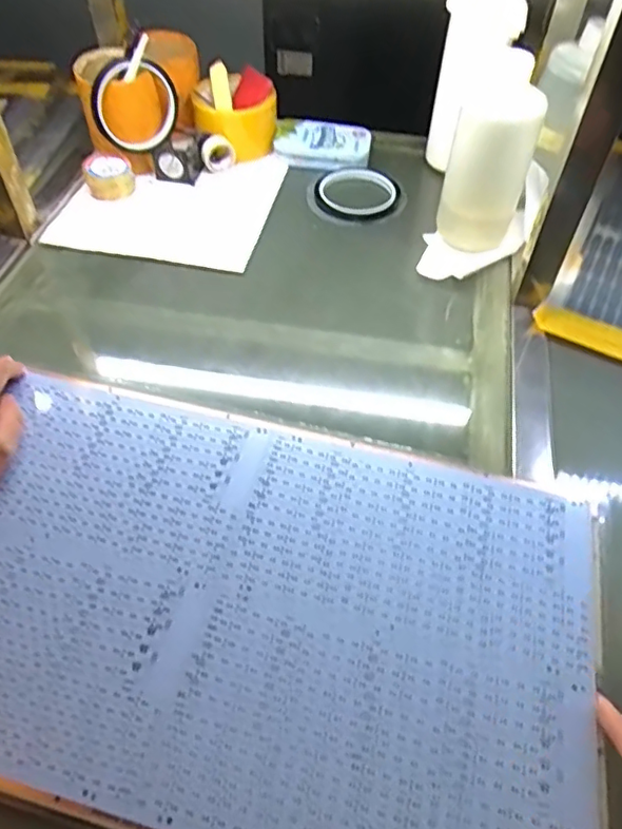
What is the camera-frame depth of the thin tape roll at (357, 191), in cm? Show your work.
Edges: (314, 194), (400, 194)
Real size across the line of sight ≈ 9.2 cm
Size in pixels = 400 - 314 = 86 px
Focal length ≈ 610 px
Depth = focal length * real size / size in pixels = 610 * 9.2 / 86 = 65.3 cm
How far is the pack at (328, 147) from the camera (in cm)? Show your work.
Edges: (273, 139), (370, 152)
Real size across the line of sight ≈ 11.1 cm
Size in pixels = sqrt((370 - 273)^2 + (152 - 139)^2) = 98 px
Depth = focal length * real size / size in pixels = 610 * 11.1 / 98 = 69.1 cm
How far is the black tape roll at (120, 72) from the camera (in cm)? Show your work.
Edges: (132, 58), (132, 153)
Real size across the line of sight ≈ 9.6 cm
Size in pixels = 153 - 58 = 95 px
Depth = focal length * real size / size in pixels = 610 * 9.6 / 95 = 61.6 cm
